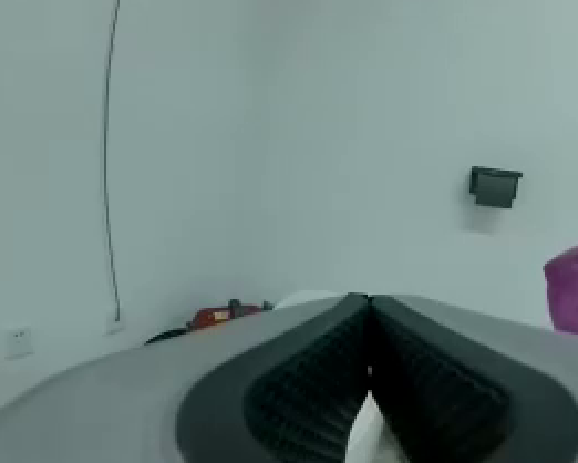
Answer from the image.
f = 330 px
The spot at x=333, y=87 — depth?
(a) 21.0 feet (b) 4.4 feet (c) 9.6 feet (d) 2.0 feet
b
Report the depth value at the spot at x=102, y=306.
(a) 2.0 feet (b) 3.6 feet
b
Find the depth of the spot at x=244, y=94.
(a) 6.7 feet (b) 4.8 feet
b
